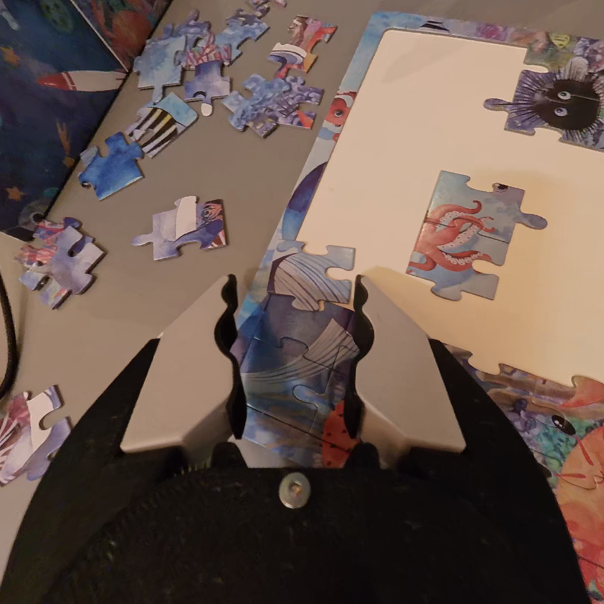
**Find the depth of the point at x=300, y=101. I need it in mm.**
The depth is 189 mm.

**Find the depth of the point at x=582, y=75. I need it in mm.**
The depth is 172 mm.

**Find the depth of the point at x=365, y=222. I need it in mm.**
The depth is 163 mm.

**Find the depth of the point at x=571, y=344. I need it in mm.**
The depth is 135 mm.

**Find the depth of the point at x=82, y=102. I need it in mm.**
The depth is 189 mm.

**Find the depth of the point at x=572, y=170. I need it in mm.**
The depth is 158 mm.

